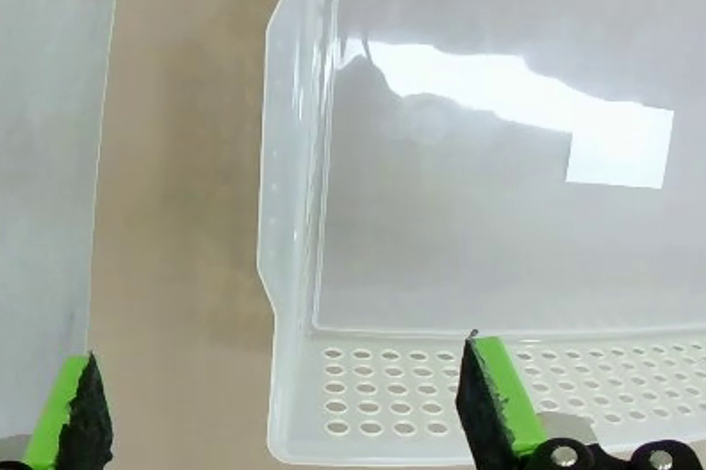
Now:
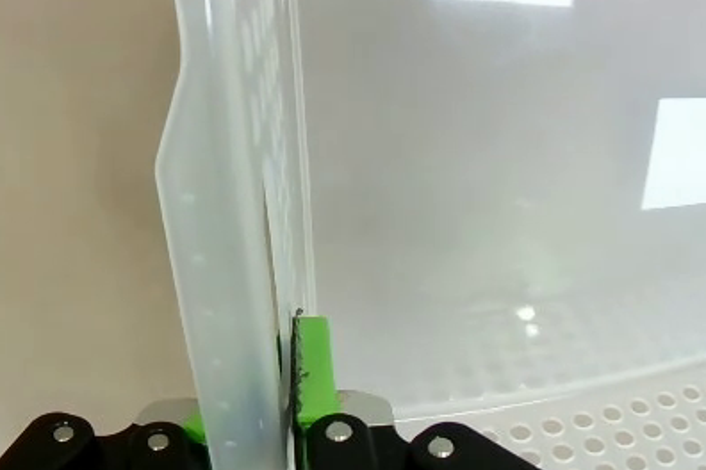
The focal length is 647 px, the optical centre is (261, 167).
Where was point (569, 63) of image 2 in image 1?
out of view
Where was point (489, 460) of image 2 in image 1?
on the gripper
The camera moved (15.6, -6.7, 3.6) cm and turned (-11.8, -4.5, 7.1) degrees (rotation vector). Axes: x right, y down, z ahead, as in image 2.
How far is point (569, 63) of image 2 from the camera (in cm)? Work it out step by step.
Match in image 1: out of view, so can't triangulate
Depth ≈ 17.4 cm
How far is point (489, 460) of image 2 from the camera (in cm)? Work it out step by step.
Match in image 1: it moves with the camera, so can't triangulate
Depth ≈ 9.5 cm
